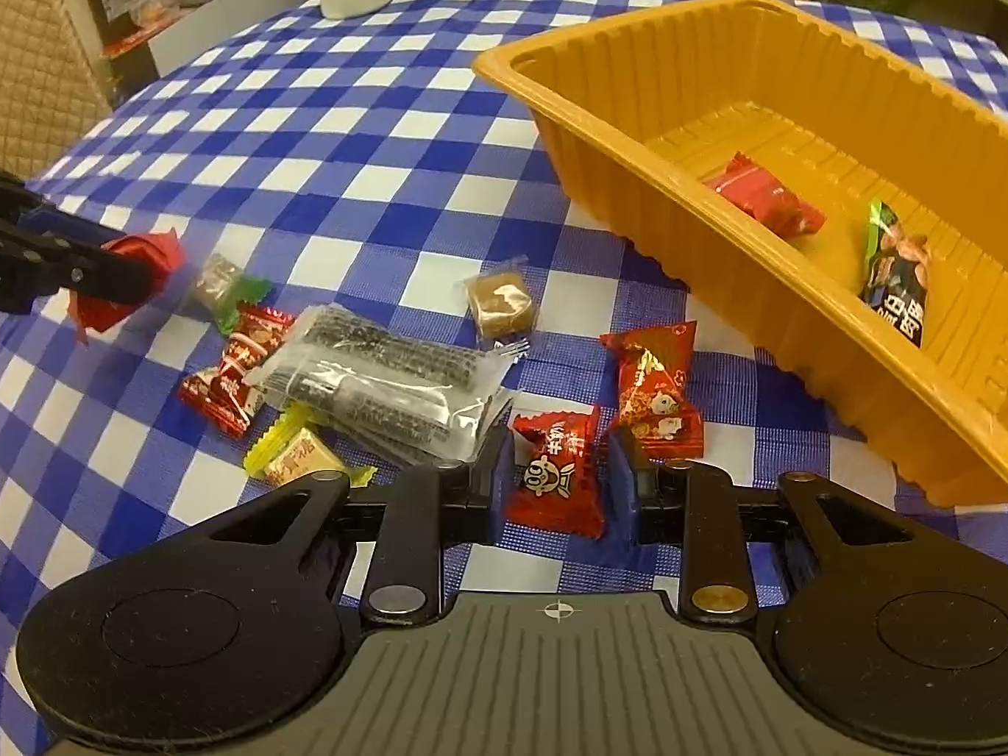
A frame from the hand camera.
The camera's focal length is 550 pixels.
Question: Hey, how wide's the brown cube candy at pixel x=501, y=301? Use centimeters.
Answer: 2.3 cm

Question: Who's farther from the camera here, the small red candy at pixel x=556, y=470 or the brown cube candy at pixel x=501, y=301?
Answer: the brown cube candy

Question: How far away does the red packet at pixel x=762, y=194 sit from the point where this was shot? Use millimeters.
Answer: 203 mm

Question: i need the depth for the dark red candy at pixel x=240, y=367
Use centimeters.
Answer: 17.3 cm

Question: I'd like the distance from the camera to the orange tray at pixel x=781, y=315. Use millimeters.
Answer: 168 mm

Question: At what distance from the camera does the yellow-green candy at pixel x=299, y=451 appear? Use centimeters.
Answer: 15.8 cm

